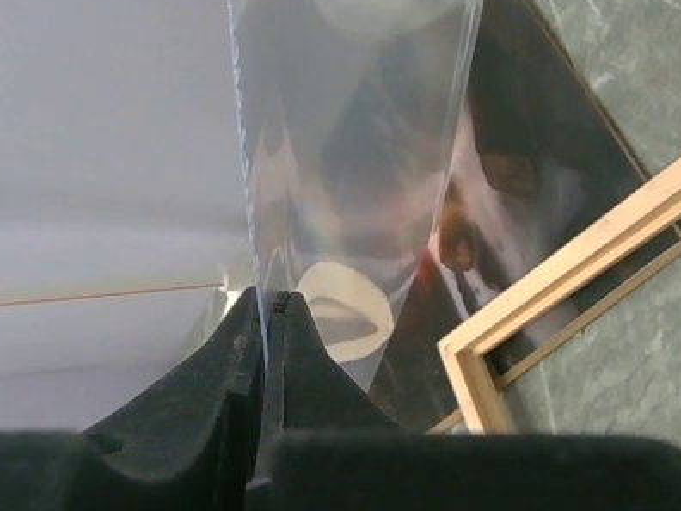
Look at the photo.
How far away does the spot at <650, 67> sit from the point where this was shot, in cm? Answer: Approx. 44.0 cm
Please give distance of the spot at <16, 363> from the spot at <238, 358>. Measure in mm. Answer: Approx. 1085 mm
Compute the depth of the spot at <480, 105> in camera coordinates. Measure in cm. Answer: Approx. 56.0 cm
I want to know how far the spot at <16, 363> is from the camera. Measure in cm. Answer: Approx. 107.4 cm
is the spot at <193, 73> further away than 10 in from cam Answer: Yes
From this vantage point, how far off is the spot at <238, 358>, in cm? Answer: Approx. 10.1 cm
